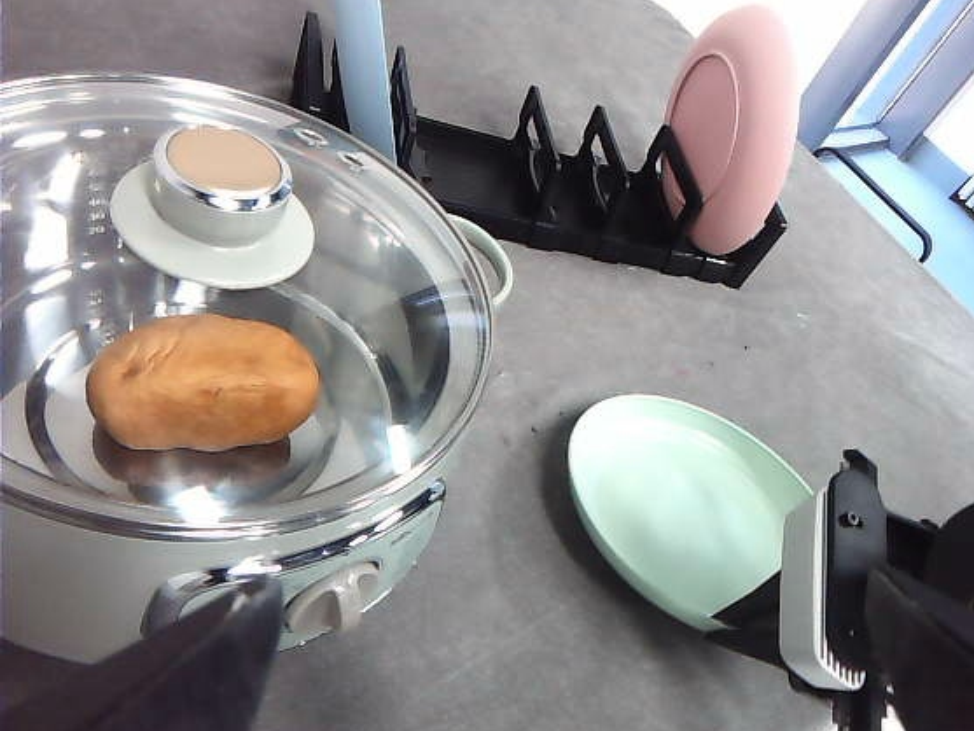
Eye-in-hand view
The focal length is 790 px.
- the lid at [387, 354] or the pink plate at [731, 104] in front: The lid.
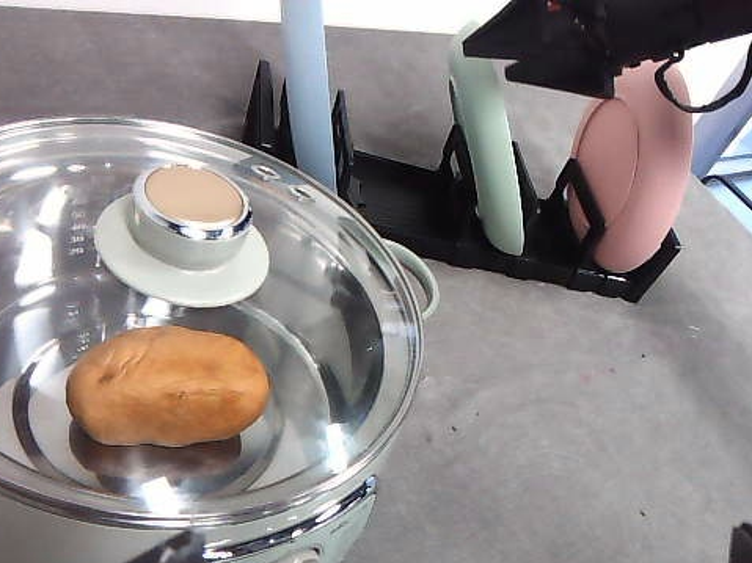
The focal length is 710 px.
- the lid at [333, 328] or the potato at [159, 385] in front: The potato.
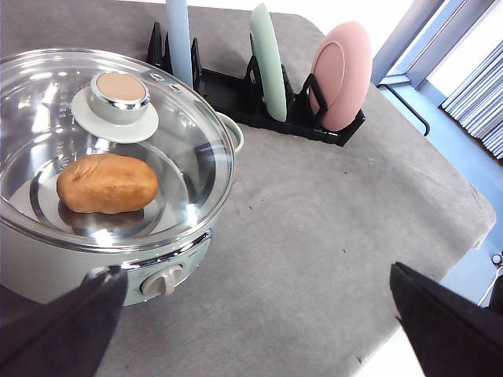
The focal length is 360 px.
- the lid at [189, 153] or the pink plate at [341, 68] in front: The lid.
